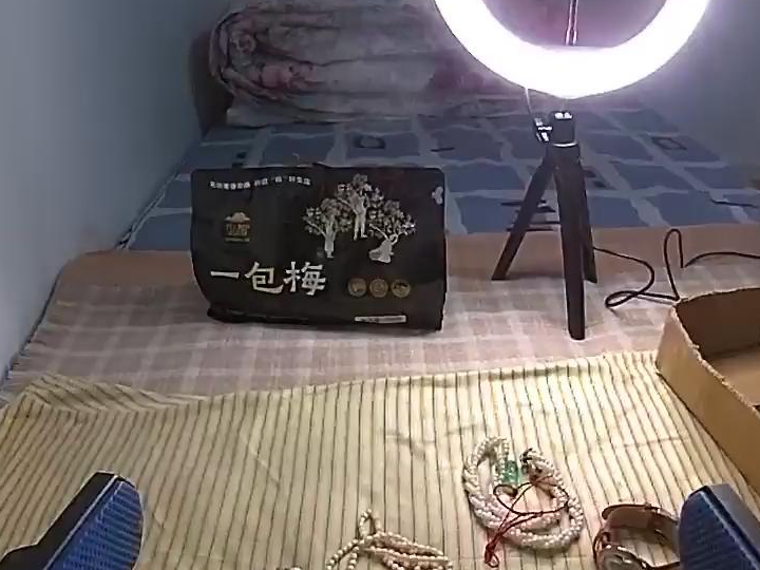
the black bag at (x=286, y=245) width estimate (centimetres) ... 14.5
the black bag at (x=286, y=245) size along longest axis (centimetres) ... 23.6
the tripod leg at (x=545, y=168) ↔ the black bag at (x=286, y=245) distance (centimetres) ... 24.9
